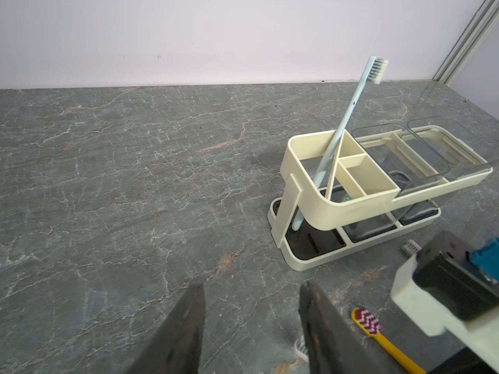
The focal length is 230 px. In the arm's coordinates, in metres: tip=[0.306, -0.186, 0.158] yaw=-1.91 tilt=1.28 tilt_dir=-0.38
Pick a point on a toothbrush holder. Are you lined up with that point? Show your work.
Toothbrush holder: at (361, 207)
Where the gripper would land if lowered straight down: (227, 361)
Gap right in the image ~ 0.096 m
Gap up in the image ~ 0.079 m
Image right, in the arm's axes = (cos(yaw), sin(yaw)) = (cos(-1.91), sin(-1.91)) = (-0.333, -0.943)
Image up, in the arm's axes = (-sin(yaw), cos(yaw)) = (0.943, -0.333)
Move = gap right * image right + gap up * image up = 0.096 * (-0.333, -0.943) + 0.079 * (0.943, -0.333) = (0.043, -0.117) m
Target = tip + move = (0.306, -0.186) + (0.043, -0.117) = (0.349, -0.303) m
Distance to move = sqrt(0.043**2 + (-0.117)**2) = 0.125 m
Lined up (within 0.02 m)? 0.125 >= 0.02, so no
